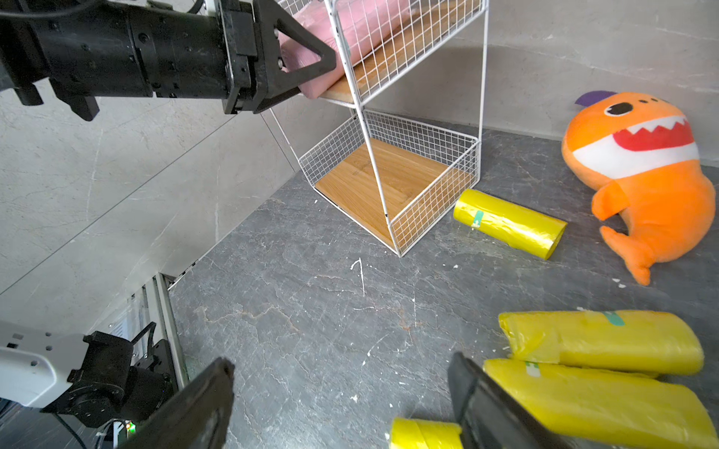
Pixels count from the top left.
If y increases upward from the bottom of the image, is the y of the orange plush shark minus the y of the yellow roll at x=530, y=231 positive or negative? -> positive
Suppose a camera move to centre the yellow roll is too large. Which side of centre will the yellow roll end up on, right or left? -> left
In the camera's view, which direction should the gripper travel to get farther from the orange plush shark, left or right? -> left
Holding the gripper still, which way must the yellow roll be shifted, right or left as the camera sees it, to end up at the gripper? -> left
